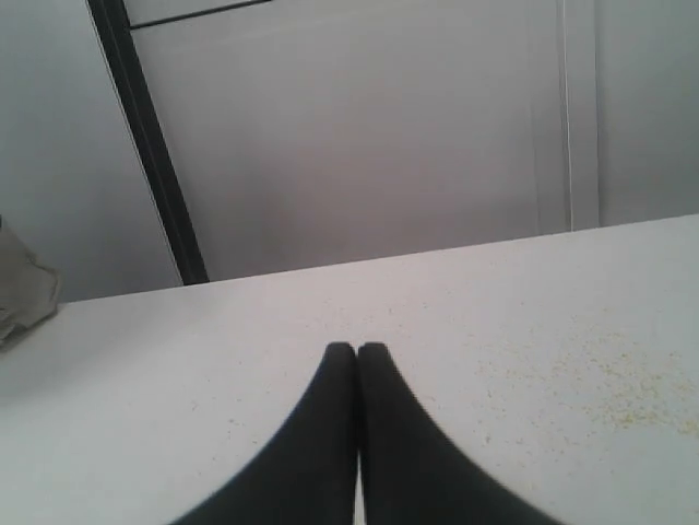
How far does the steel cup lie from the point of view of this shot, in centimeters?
I don't see any steel cup in this image.
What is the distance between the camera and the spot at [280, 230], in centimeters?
It's roughly 115.1cm from the lens.
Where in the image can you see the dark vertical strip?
[147, 143]
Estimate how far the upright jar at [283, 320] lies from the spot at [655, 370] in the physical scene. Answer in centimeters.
There isn't an upright jar in this view.
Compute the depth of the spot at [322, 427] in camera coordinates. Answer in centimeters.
8.1cm or so.
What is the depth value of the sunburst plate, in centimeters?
I can't find the sunburst plate in this picture.
